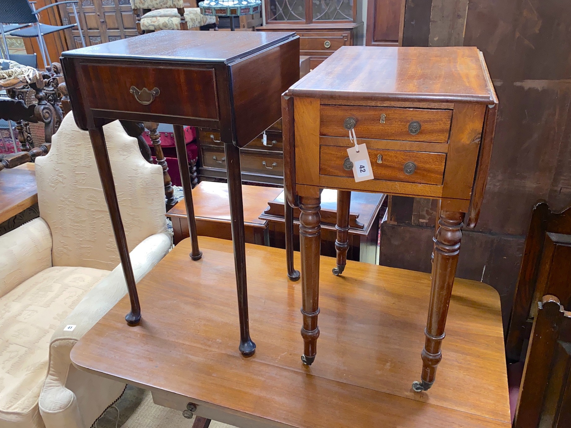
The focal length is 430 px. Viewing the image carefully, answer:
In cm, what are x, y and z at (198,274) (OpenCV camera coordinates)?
(-28, 19, 137)

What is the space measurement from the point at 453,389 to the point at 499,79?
0.78 m

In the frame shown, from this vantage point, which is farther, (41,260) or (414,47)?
(41,260)

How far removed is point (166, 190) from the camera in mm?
2419

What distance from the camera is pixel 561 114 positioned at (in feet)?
3.58

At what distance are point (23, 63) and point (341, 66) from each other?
300 centimetres

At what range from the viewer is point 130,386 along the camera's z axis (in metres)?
1.69

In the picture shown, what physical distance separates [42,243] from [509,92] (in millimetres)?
1652

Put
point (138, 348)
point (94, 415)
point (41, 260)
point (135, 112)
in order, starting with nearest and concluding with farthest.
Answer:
1. point (135, 112)
2. point (138, 348)
3. point (94, 415)
4. point (41, 260)

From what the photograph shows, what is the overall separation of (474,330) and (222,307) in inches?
26.8

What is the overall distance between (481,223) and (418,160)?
650 millimetres

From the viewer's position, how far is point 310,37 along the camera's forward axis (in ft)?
11.2

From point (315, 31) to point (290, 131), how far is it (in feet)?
9.60

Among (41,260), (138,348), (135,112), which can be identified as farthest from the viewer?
(41,260)

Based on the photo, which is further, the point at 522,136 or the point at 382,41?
the point at 382,41

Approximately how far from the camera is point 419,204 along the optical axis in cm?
131

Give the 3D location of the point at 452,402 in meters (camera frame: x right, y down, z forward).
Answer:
(0.36, 0.40, 0.91)

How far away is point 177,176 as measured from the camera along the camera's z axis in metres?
2.88

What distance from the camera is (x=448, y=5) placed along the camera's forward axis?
42.8 inches

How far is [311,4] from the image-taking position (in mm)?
3359

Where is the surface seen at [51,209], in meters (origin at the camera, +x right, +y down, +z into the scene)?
(-0.90, -0.02, 1.63)

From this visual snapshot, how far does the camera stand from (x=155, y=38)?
1.06 metres

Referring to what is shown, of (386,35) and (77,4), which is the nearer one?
(386,35)
